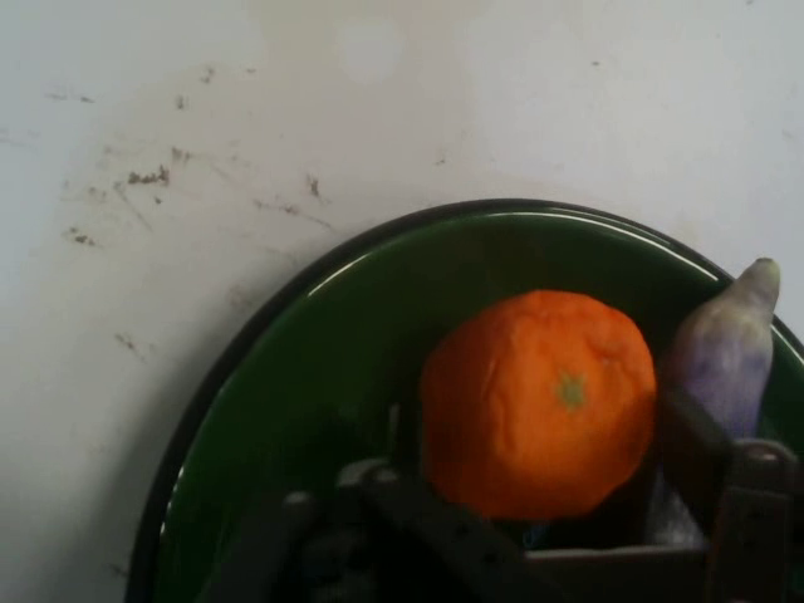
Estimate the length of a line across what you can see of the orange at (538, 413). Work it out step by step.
Actual span ≈ 6.2 cm
Opposite edges: (538, 290), (538, 520)
Span in the image = 520 - 290 = 230 px
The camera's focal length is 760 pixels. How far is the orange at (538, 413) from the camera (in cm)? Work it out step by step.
Depth = focal length · actual span / span in the image = 760 · 6.2 / 230 = 20.5 cm
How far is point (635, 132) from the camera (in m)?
0.29
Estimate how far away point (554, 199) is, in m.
0.27
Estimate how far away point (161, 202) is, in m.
0.22
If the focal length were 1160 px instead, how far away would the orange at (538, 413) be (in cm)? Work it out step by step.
Depth = focal length · actual span / span in the image = 1160 · 6.2 / 230 = 31.3 cm
